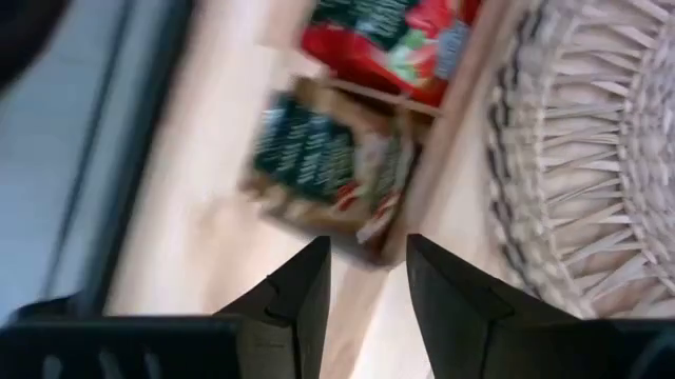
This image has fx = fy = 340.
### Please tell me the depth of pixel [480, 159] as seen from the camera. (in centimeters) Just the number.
19.6

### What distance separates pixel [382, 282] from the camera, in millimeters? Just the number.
211

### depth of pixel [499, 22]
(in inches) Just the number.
7.5

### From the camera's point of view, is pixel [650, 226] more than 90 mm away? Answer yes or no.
yes

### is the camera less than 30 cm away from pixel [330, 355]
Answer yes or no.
yes

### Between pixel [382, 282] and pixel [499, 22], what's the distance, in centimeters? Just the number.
16.6

